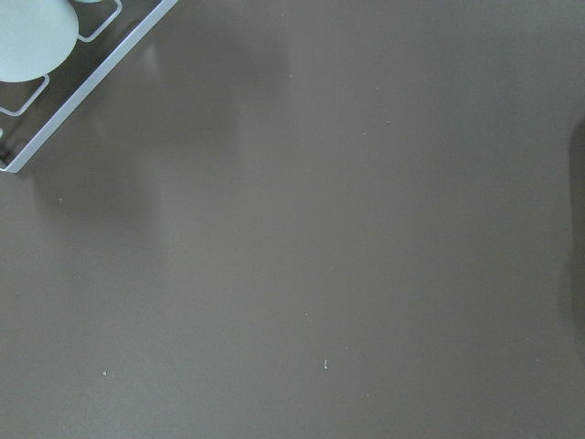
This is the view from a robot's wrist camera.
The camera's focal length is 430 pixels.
Tell me the distance between the camera and the surface at x=101, y=244. Measure in m. No need to be exact. Reply in plain English.
=> The surface at x=101, y=244 sits about 0.36 m away.
What's the range from the camera to the surface at x=105, y=161 (m)? No need to be exact. Reply in plain English.
=> That's 0.36 m.
Between the surface at x=320, y=361 and the surface at x=282, y=211, how far is it (m)? No need to be exact. Reply in plain English.
=> Around 0.13 m, point to point.
